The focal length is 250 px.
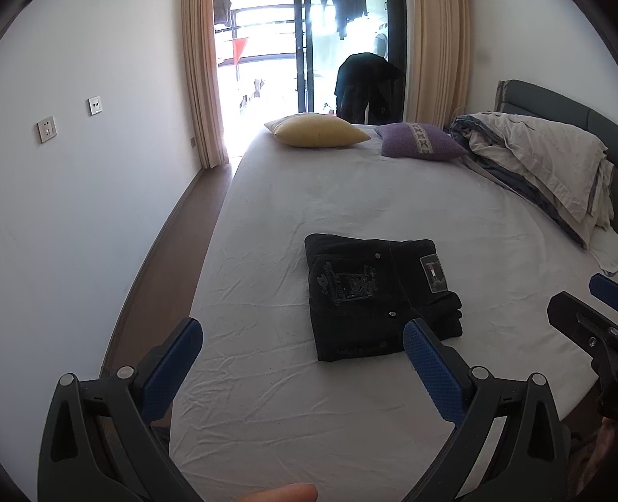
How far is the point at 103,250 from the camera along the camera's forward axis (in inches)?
33.58

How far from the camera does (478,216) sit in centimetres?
64.0

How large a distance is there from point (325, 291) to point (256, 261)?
164 mm

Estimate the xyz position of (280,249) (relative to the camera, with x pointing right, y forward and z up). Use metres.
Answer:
(-0.058, 0.495, 0.002)

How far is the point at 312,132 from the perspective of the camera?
3.133 feet

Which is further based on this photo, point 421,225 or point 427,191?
point 427,191

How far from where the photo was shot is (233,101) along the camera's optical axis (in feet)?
10.01

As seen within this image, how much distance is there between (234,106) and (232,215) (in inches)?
129.90

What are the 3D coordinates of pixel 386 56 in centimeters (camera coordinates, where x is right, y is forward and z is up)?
(86.6, 197.1, 212.4)

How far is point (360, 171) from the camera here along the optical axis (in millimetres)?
828

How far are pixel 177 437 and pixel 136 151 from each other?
1.45m

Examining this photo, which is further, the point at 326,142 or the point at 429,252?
the point at 326,142

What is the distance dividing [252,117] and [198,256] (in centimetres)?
273.2

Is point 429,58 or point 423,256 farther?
point 429,58

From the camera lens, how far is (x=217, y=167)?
90.61 inches

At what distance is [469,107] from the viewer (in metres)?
2.07

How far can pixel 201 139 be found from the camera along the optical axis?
2.04 meters

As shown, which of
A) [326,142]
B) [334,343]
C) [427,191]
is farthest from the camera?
[326,142]

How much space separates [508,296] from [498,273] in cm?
7.2

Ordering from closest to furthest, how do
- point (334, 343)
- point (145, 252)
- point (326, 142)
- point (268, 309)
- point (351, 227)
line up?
point (334, 343)
point (268, 309)
point (351, 227)
point (326, 142)
point (145, 252)

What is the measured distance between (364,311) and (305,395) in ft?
0.48

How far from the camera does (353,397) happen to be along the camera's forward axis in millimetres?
281

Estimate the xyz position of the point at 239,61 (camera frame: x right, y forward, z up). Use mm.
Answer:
(-1037, 2806, 2870)
